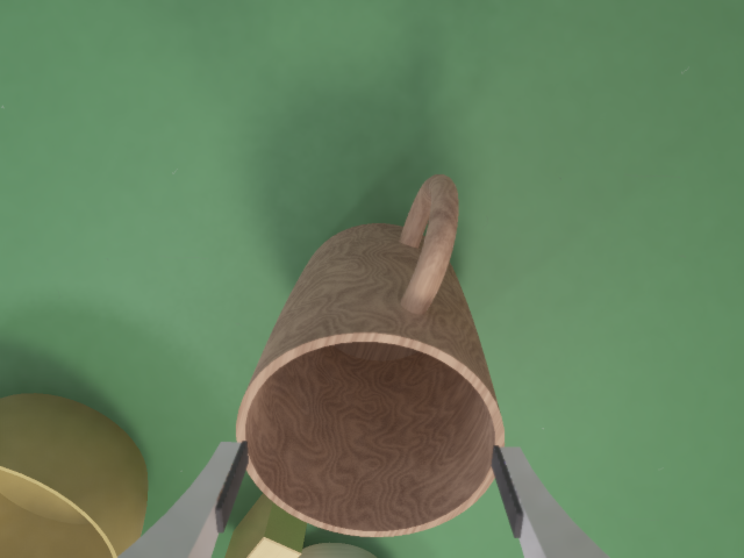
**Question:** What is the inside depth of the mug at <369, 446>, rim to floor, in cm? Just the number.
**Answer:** 11.1

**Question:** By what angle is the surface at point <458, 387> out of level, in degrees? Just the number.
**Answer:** 88

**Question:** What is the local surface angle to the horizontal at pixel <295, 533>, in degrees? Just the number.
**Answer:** 90

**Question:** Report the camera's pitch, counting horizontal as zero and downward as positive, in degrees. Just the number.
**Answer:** 64

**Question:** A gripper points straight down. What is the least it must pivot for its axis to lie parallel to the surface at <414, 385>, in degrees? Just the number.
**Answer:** 3

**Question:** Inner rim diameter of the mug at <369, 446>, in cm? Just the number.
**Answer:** 9.0

